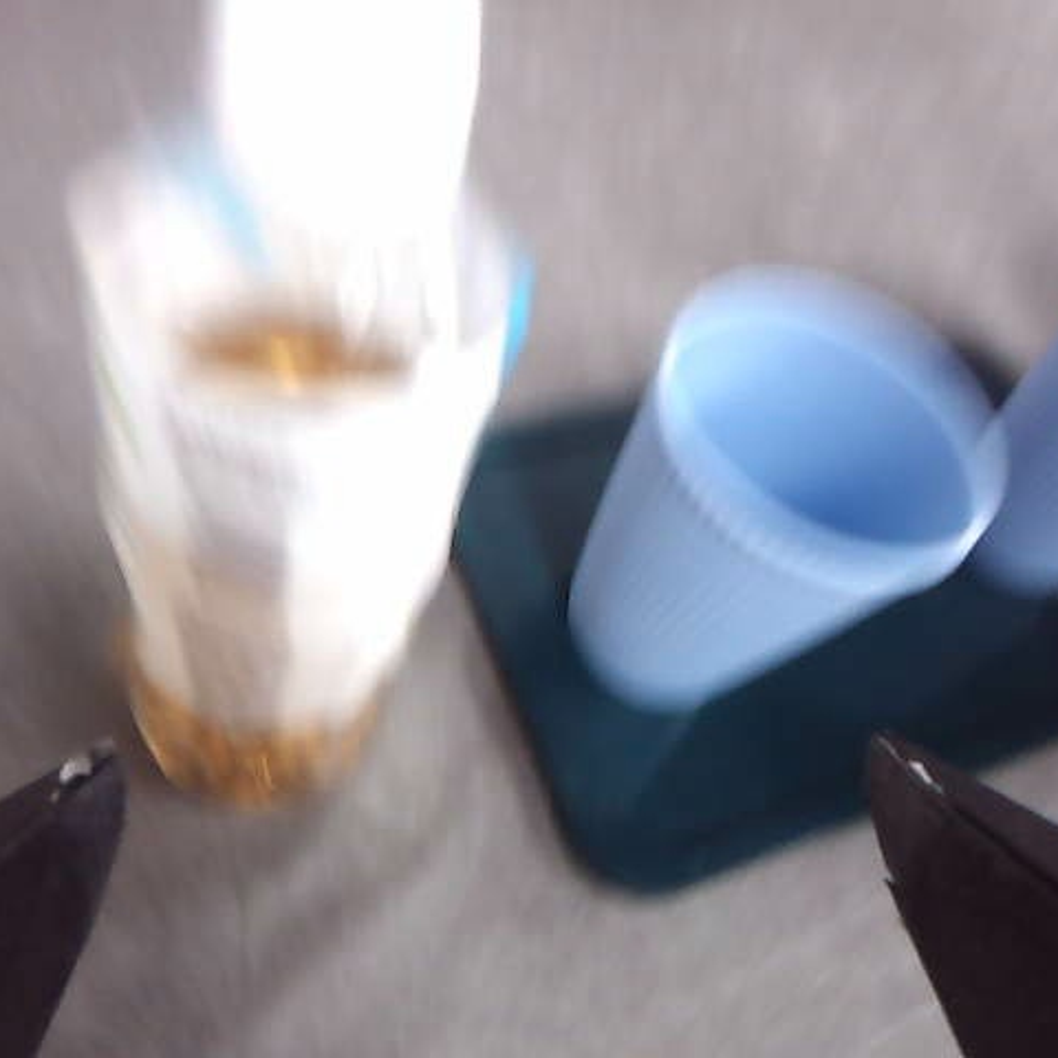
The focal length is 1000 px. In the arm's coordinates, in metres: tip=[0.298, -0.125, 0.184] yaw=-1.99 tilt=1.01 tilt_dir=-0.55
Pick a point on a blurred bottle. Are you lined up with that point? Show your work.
Blurred bottle: pixel (298, 444)
Spot straight below the gripper: (380, 1021)
Offset right in the picture ≈ -0.030 m
Offset up in the picture ≈ 0.038 m
Picture right, in the arm's axes = (cos(yaw), sin(yaw)) = (cos(-1.99), sin(-1.99)) = (-0.407, -0.913)
Picture up, in the arm's axes = (-sin(yaw), cos(yaw)) = (0.913, -0.407)
Move = offset right × picture right + offset up × picture up = -0.030 × (-0.407, -0.913) + 0.038 × (0.913, -0.407) = (0.047, 0.012) m
Goal = tip + move = (0.298, -0.125) + (0.047, 0.012) = (0.345, -0.113) m
Distance to move = √(0.047² + 0.012²) = 0.049 m
Lined up (within 0.02 m)? 0.049 ≥ 0.02, so no
